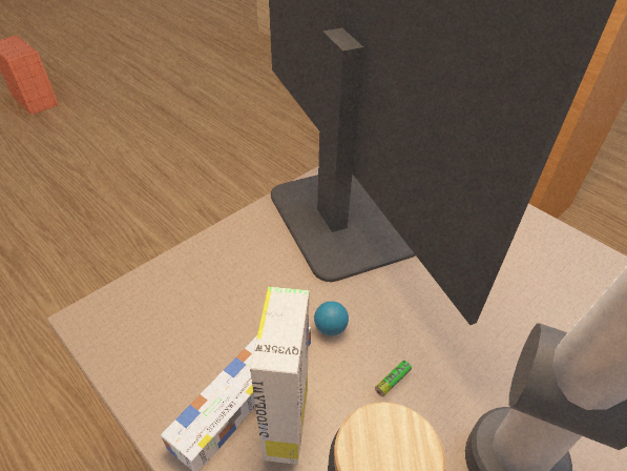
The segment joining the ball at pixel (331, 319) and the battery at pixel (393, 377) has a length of 0.10 m.
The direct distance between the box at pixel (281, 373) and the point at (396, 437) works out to 0.10 m.
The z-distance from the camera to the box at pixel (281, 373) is 0.38 m.
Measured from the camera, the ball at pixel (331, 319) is 0.59 m away.
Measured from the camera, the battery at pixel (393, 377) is 0.56 m away.
